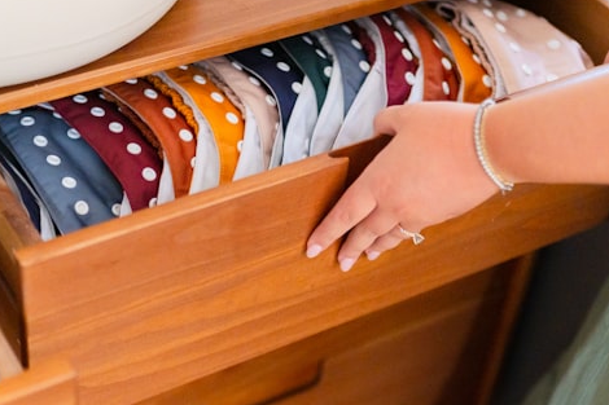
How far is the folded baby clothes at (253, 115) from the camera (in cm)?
95.1
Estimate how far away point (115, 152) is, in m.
0.90
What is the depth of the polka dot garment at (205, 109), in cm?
92.8
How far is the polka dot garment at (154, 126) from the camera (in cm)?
91.0
